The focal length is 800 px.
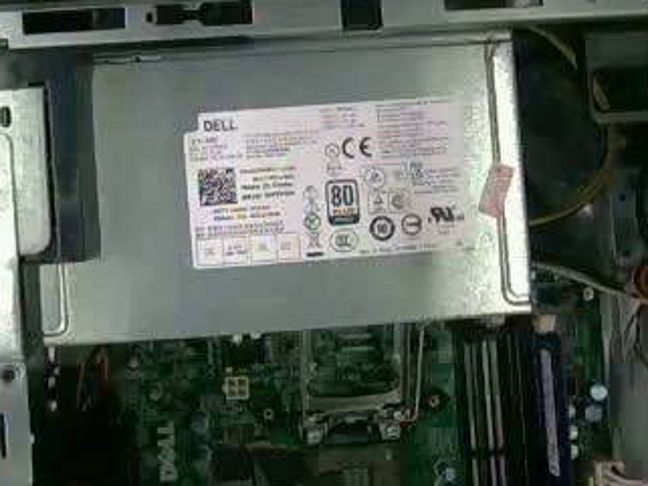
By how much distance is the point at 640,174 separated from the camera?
361mm

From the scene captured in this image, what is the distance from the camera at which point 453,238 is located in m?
0.23

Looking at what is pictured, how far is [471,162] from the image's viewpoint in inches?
9.03

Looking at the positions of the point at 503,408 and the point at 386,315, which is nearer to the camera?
the point at 386,315

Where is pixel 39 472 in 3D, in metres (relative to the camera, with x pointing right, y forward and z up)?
(-0.075, 0.207, -0.061)

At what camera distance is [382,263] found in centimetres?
22.6

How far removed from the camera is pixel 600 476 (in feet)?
1.21

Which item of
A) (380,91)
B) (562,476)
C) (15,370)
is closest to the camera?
(15,370)

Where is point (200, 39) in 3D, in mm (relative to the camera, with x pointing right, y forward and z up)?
(-32, 207, 54)

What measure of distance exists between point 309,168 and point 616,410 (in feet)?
0.78

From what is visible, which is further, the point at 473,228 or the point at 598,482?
the point at 598,482

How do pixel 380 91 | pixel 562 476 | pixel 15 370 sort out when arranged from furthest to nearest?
pixel 562 476, pixel 380 91, pixel 15 370

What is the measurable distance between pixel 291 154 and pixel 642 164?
194 millimetres

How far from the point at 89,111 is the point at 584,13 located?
0.14m

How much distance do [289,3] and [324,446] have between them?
22.1 cm

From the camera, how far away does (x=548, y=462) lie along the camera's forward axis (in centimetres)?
37.0

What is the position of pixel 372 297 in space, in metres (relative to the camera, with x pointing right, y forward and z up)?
(0.013, 0.226, -0.015)

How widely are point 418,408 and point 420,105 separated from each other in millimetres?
187

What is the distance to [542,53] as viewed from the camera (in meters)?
0.39

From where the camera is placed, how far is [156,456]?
35.6 centimetres

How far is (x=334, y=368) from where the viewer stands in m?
0.37

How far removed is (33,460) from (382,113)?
0.13m

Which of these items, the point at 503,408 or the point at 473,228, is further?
the point at 503,408
